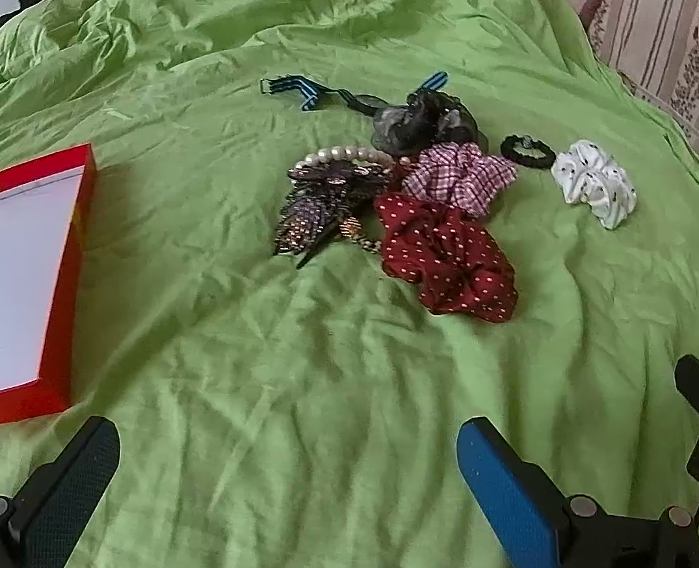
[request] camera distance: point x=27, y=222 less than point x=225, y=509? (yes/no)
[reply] no
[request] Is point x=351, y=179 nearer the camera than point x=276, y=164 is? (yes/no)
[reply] yes
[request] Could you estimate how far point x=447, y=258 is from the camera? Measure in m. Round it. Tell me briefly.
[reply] It's 0.21m away.
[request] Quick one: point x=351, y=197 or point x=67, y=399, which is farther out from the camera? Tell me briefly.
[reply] Point x=351, y=197 is deeper.
